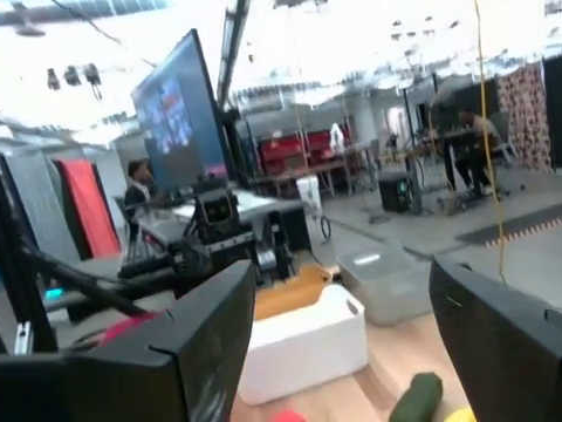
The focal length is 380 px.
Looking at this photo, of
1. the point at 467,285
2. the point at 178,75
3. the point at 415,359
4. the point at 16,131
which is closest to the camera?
the point at 467,285

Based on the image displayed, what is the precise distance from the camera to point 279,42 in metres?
5.00

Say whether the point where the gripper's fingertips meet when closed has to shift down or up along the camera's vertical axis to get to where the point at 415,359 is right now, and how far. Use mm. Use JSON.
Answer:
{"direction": "down", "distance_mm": 181}

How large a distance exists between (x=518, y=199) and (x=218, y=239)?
5137 mm

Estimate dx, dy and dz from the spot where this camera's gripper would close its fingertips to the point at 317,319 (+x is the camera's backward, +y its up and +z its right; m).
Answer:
(-0.515, -0.159, 0.043)

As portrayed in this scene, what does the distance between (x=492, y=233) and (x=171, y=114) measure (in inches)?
135.25

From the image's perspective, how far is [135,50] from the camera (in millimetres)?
4595

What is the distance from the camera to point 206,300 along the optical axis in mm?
81

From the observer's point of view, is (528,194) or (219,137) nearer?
(219,137)

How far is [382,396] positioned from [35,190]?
13.837 feet

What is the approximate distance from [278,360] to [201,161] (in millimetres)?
797

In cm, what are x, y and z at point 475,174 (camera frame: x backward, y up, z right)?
(-486.0, 48.8, 258.2)

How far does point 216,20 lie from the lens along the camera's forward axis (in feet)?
14.84

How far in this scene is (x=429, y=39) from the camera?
199.48 inches

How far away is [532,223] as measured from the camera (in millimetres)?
3648

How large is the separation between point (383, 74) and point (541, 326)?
562.2 cm

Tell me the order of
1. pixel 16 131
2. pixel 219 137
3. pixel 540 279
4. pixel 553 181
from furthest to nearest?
pixel 553 181 → pixel 16 131 → pixel 540 279 → pixel 219 137

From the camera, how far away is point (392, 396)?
438 mm

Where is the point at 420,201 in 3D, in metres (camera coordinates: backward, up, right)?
(-5.157, 0.138, 1.944)

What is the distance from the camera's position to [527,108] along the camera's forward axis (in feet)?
17.53

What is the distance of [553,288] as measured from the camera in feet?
7.59

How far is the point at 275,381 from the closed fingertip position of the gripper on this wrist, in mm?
425

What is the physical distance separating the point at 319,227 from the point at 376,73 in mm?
2269

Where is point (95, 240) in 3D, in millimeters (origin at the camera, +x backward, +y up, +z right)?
(-4177, -318, -1961)

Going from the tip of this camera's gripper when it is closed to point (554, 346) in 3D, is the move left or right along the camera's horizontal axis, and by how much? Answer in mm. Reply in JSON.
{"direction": "right", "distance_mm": 27}

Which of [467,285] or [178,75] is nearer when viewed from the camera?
[467,285]

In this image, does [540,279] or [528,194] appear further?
[528,194]
